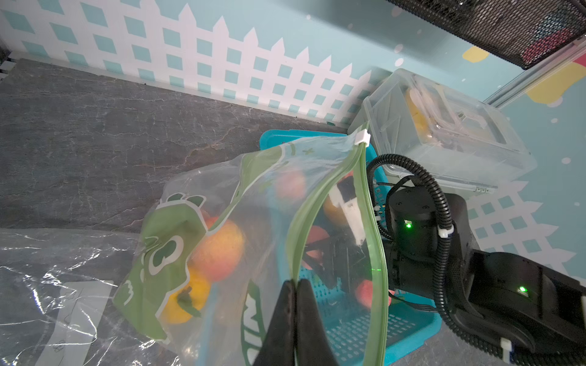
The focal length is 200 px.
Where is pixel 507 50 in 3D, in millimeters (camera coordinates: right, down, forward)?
(346, -194, 333)

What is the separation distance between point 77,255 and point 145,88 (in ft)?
1.042

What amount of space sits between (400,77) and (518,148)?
1.157 ft

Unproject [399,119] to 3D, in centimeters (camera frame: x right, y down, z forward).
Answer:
(22.6, -11.8, 44.7)

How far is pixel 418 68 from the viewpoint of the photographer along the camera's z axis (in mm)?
550

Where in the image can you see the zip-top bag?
(222,195)

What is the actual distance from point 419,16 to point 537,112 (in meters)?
0.600

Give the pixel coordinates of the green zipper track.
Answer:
(371, 221)

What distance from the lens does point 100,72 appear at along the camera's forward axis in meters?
0.434

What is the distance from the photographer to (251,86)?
0.524m

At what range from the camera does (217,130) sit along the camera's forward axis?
45.5 cm

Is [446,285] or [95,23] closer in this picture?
[446,285]

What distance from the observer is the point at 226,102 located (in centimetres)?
50.0

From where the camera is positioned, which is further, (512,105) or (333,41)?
(512,105)

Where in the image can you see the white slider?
(362,138)

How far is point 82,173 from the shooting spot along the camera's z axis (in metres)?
0.326

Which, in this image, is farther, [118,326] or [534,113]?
[534,113]

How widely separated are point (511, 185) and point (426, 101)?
454 millimetres

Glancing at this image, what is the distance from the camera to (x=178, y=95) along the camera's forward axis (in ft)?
1.501

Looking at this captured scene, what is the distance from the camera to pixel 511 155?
492mm
